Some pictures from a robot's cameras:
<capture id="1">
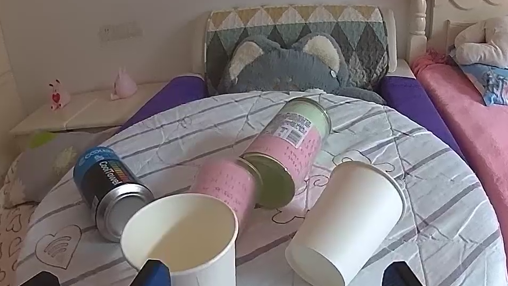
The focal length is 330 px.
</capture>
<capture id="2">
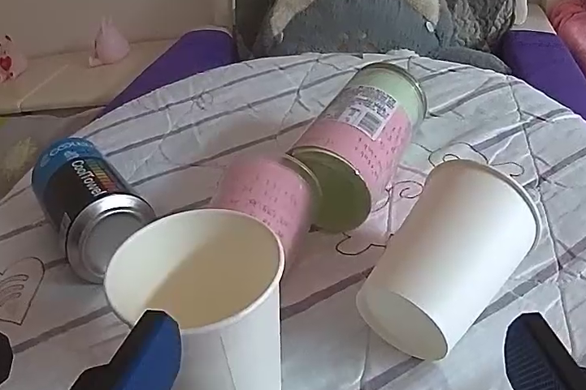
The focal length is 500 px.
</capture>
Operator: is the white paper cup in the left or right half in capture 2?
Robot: Right.
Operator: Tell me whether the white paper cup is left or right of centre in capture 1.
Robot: Right.
